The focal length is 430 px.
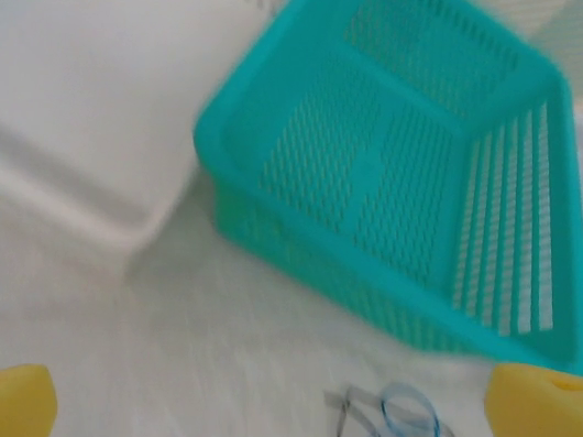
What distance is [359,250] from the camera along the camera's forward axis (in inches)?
8.52

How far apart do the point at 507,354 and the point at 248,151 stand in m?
0.219

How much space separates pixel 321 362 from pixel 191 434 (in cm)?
9.8

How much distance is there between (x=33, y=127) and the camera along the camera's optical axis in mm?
277

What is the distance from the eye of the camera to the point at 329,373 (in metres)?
0.294

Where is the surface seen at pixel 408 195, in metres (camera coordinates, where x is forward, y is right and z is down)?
(0.407, 0.108, -0.021)

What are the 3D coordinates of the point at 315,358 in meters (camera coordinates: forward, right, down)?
(0.294, 0.016, 0.095)

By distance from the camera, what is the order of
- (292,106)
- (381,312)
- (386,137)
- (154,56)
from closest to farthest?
(381,312) < (154,56) < (292,106) < (386,137)

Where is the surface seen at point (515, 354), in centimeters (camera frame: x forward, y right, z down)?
(22.9, 11.6, 7.1)

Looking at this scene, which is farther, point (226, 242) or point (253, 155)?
point (253, 155)

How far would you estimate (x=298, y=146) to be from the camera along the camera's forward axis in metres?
0.374

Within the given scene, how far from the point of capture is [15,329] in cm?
22.3

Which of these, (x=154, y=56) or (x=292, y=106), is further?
(x=292, y=106)

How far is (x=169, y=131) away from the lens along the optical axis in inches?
12.75

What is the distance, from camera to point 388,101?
46.4 cm

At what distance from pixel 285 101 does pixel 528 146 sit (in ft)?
0.740

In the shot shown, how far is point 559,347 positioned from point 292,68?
0.272 m

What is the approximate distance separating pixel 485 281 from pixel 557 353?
86 mm

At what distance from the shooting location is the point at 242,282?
11.67 inches

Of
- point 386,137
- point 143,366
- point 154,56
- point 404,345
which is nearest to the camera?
point 143,366

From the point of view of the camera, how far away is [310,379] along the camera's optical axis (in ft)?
0.938

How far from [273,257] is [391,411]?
0.446 ft

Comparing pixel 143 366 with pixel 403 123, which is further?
pixel 403 123
